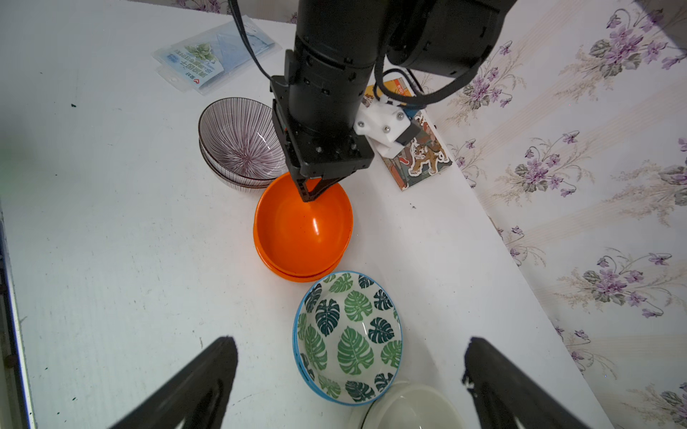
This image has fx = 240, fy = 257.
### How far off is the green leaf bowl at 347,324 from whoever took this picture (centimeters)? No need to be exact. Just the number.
30

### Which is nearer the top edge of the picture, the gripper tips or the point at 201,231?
the point at 201,231

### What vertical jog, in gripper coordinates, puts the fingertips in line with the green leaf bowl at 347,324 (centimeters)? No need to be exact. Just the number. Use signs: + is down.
16

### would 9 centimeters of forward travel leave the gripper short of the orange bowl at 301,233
yes

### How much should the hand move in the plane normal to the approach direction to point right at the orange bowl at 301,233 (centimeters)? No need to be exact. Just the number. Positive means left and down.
6, 7

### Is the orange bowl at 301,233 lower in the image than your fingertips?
no

